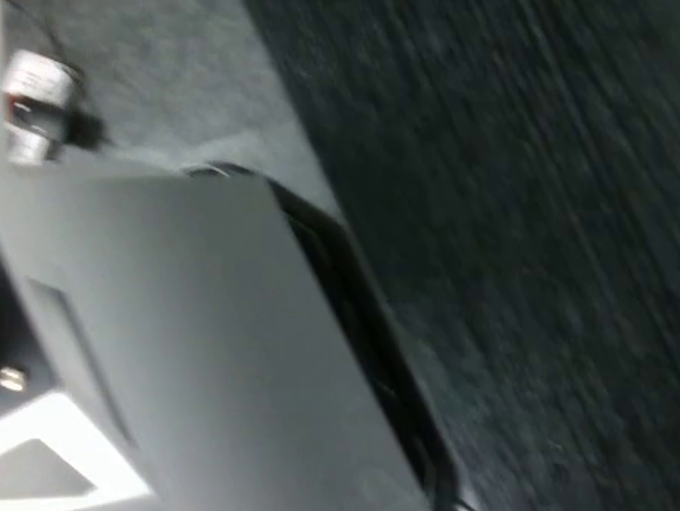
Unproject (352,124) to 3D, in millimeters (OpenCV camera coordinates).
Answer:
(6, -63, 458)

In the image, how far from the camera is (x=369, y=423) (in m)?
0.884

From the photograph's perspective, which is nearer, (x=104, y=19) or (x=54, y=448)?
(x=54, y=448)

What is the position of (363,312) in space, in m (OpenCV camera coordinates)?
(0.024, 0.057, 0.963)

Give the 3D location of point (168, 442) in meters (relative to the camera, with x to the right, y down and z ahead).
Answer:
(-0.106, 0.116, 0.596)

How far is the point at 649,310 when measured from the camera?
0.423m

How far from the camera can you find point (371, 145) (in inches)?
17.92

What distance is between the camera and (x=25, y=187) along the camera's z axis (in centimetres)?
63.1

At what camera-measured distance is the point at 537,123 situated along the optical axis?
0.442m

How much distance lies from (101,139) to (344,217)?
2.614 feet

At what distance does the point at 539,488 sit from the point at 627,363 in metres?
0.068

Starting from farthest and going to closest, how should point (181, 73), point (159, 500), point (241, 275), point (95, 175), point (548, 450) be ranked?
1. point (181, 73)
2. point (241, 275)
3. point (95, 175)
4. point (159, 500)
5. point (548, 450)

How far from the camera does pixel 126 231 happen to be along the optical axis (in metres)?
0.709

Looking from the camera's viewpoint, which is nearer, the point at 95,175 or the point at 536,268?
the point at 536,268

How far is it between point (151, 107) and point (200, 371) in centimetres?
57.4

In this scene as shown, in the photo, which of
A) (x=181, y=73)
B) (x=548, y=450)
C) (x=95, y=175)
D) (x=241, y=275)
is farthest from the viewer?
(x=181, y=73)

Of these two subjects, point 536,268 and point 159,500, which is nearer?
point 536,268

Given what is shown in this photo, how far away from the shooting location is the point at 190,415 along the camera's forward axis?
63.5cm

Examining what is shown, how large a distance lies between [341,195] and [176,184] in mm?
406

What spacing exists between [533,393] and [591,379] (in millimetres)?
27

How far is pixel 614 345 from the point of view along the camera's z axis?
424 millimetres

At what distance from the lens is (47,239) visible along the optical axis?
2.020 ft
